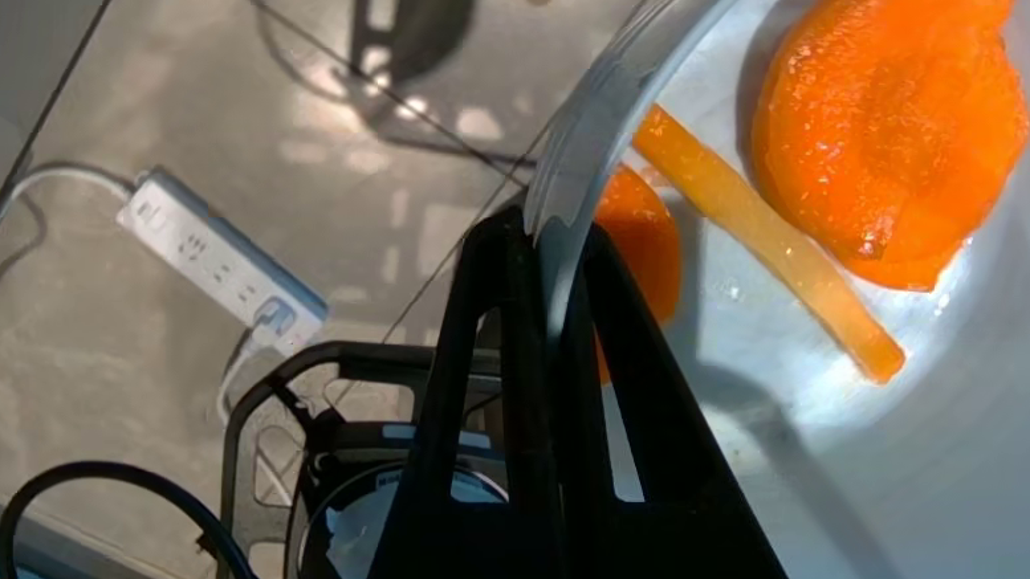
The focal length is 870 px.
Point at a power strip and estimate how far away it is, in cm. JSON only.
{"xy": [200, 245], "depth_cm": 79.9}
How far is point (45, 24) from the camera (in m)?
0.568
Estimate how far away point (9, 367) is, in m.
0.882
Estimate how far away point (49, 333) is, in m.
0.867
